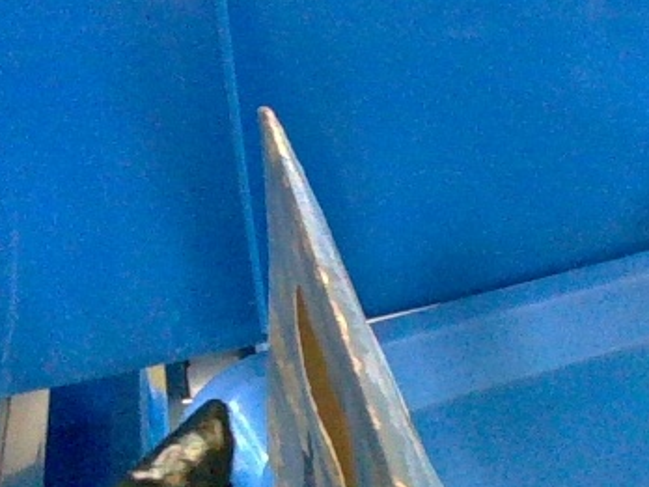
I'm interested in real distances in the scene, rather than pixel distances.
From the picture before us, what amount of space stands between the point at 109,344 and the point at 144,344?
0.038 ft

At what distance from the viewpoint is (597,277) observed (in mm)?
294

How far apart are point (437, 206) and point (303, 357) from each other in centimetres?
14.0

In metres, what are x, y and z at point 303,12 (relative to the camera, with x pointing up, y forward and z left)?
(0.065, 0.214, 0.005)

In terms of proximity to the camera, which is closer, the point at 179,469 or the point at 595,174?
the point at 179,469

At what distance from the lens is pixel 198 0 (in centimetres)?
20.6

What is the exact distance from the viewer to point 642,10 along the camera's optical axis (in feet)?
0.79

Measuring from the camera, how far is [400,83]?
9.28 inches

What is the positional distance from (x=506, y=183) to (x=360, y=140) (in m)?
0.06

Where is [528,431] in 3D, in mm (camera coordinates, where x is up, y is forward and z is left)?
(-71, 273, -76)

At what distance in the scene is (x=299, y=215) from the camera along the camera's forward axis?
0.13 meters

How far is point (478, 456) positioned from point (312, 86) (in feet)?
0.47

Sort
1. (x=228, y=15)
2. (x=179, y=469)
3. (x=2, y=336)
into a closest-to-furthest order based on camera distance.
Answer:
(x=179, y=469) < (x=228, y=15) < (x=2, y=336)

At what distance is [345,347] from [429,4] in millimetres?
148

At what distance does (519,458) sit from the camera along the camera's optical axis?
264 mm

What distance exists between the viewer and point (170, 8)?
0.676 ft

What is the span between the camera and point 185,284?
26.5 cm

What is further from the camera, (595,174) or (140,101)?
(595,174)

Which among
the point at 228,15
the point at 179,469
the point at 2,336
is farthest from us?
the point at 2,336

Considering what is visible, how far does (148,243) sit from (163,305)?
27 mm

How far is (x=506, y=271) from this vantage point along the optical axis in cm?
30.0

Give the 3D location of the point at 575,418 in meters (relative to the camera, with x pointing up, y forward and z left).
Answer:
(-0.067, 0.274, -0.095)
